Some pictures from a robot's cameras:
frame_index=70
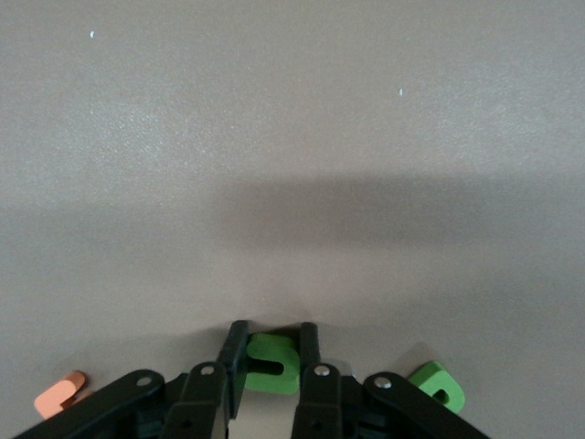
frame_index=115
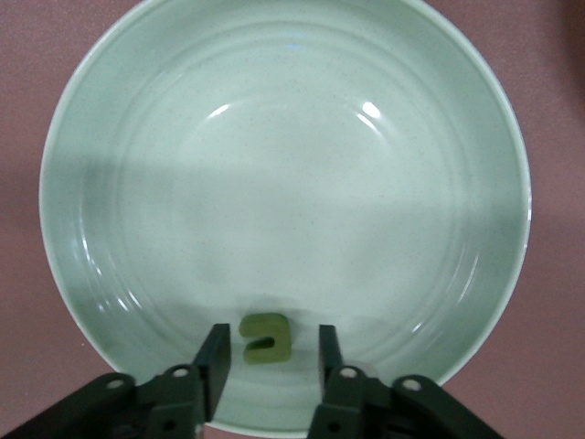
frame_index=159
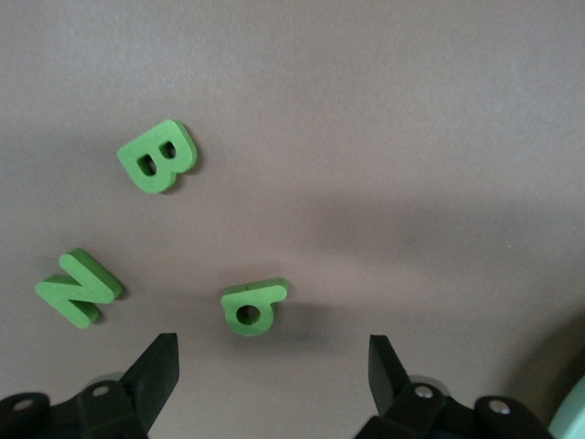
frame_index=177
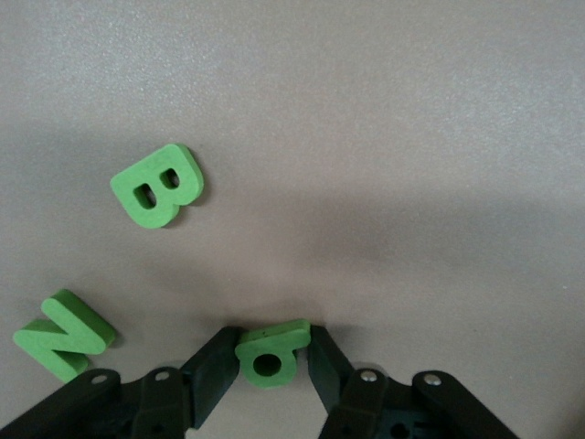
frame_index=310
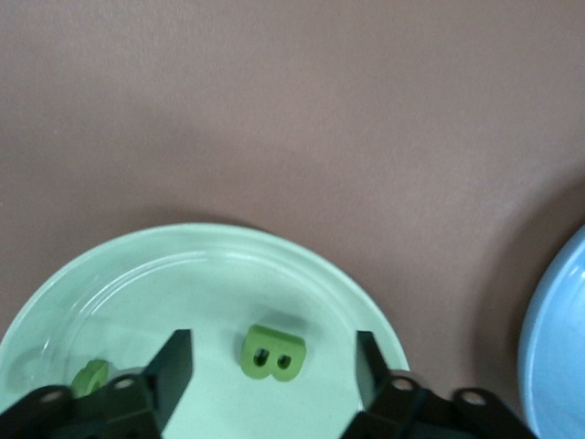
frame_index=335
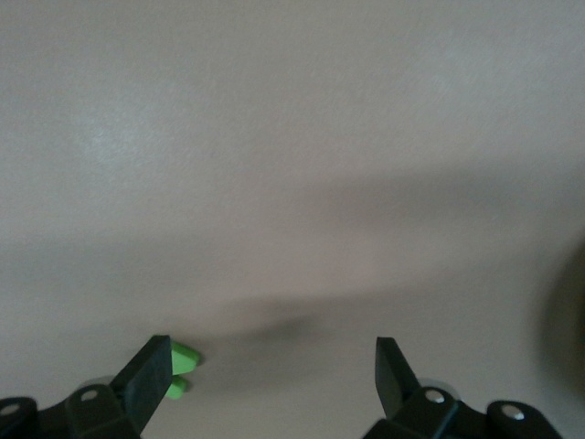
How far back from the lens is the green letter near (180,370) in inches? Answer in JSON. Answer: {"result_in": 8.2}
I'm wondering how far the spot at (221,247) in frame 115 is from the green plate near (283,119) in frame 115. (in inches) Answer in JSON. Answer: {"result_in": 2.6}
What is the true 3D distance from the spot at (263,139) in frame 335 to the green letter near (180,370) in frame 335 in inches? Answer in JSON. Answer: {"result_in": 5.6}
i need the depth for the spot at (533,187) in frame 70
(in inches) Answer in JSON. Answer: {"result_in": 6.1}
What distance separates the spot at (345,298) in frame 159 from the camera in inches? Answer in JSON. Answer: {"result_in": 6.9}
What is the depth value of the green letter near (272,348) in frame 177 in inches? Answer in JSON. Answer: {"result_in": 5.6}
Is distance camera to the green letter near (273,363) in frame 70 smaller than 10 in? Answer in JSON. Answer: {"result": true}
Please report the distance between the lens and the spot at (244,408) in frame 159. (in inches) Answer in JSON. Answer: {"result_in": 7.6}
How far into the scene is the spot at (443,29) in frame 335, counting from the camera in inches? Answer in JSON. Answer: {"result_in": 7.2}
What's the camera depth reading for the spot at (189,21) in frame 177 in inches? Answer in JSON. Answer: {"result_in": 5.0}
